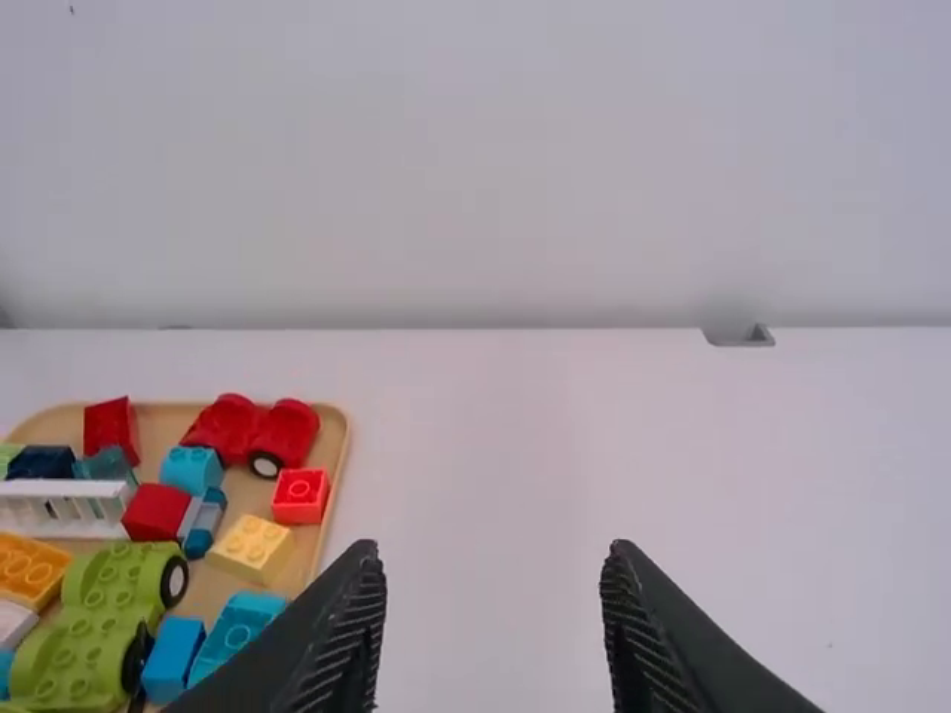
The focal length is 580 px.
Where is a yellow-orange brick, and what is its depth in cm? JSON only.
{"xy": [256, 545], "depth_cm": 35.8}
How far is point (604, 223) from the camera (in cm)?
54.3
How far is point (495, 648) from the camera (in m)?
0.333
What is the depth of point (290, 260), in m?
0.567
